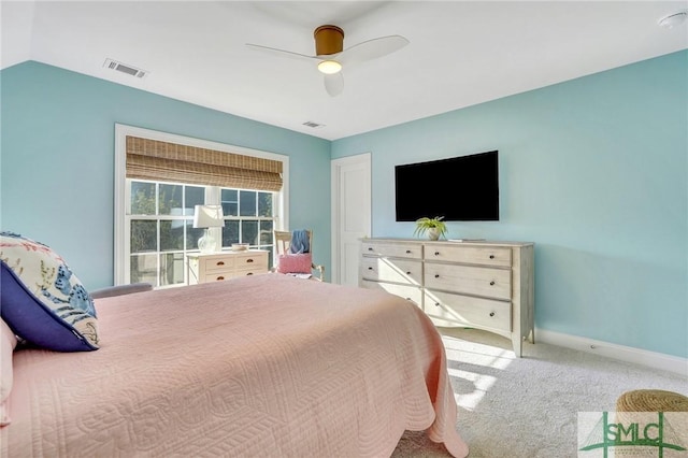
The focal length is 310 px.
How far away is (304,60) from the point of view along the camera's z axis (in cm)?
237

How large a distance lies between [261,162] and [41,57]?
87.6 inches

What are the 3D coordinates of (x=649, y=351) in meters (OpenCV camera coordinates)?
(2.59, 1.03, 2.62)

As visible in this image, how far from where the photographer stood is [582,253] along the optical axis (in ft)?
9.67

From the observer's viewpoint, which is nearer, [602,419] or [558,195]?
[602,419]

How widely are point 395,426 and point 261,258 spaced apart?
289cm

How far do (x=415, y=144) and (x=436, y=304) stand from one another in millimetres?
2132

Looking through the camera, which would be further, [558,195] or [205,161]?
[205,161]

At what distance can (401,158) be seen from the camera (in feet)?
14.1

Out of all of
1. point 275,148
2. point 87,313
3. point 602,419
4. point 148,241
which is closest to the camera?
point 87,313

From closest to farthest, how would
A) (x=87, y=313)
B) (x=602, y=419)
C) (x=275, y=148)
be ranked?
(x=87, y=313) < (x=602, y=419) < (x=275, y=148)

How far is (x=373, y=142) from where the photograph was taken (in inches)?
183

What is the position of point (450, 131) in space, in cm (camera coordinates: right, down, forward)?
(133, -121, 384)

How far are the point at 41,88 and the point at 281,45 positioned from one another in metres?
2.12

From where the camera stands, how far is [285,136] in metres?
4.52

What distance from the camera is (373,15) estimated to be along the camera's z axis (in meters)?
2.03

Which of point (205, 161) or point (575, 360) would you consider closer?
point (575, 360)

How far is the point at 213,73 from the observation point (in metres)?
2.83

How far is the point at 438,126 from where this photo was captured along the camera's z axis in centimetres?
395

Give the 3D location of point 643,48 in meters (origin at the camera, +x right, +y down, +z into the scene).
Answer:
(2.40, -1.44, 2.47)

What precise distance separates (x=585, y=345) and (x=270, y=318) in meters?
3.11

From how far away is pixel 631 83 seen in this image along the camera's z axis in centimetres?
271

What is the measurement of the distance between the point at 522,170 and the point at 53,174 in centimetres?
450
